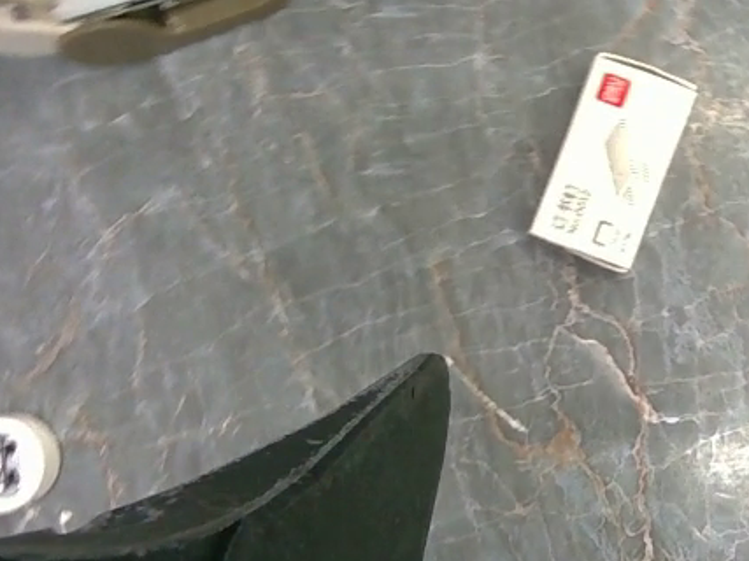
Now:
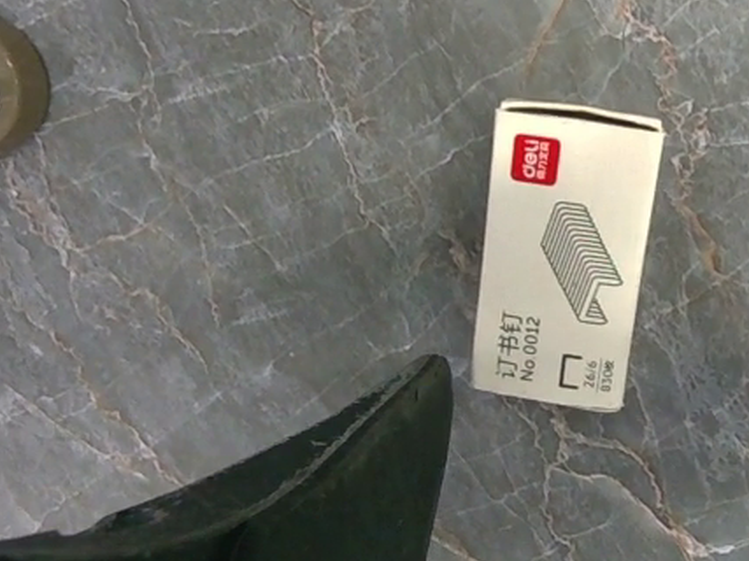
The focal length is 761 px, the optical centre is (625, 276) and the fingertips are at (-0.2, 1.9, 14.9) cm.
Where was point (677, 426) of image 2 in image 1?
[657, 314]
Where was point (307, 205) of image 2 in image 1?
[442, 102]
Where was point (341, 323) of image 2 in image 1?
[438, 188]
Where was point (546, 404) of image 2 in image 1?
[576, 259]
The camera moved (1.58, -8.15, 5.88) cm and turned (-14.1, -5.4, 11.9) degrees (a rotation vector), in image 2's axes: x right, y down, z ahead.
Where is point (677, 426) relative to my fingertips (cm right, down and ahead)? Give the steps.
Same point in image 1: (657, 314)
Lens distortion: small
With the camera's turn undone = (657, 314) rotated by (14.1, 5.4, -11.9) degrees = (718, 110)
Shift in y = 110 - 426 = -316 px
Pixels from centre = 110 - 276 = -166 px
Depth = (focal length × move down - pixels from centre × move ahead) / shift = (761 × (-8.15) - (-166) × 5.88) / (-316) = (-6202.15 - (-976.08)) / (-316) = -5226.07 / (-316) = 16.5 cm
Right of the camera = (x - centre x) × depth / focal length = (677 - 625) × 16.5 / 761 = 1.1 cm
Down from the camera = (y - centre y) × depth / focal length = (426 - 276) × 16.5 / 761 = 3.3 cm
Offset = (right, down, depth) - fingertips = (1.1, 3.3, 16.5) - (-0.2, 1.9, 14.9) = (1.3, 1.4, 1.6) cm
Between the fingers? no
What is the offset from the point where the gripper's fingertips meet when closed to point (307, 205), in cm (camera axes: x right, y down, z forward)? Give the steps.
Same point in image 1: (442, 102)
Lens distortion: small
With the camera's turn undone = (442, 102) rotated by (14.1, 5.4, -11.9) degrees = (450, -65)
Shift in y = -65 - 205 = -270 px
Pixels from centre = -65 - 276 = -341 px
Depth = (focal length × move down - pixels from centre × move ahead) / shift = (761 × (-8.15) - (-341) × 5.88) / (-270) = (-6202.15 - (-2005.08)) / (-270) = -4197.07 / (-270) = 15.5 cm
Right of the camera = (x - centre x) × depth / focal length = (307 - 625) × 15.5 / 761 = -6.5 cm
Down from the camera = (y - centre y) × depth / focal length = (205 - 276) × 15.5 / 761 = -1.4 cm
Offset = (right, down, depth) - fingertips = (-6.5, -1.4, 15.5) - (-0.2, 1.9, 14.9) = (-6.3, -3.3, 0.6) cm
Between the fingers? no
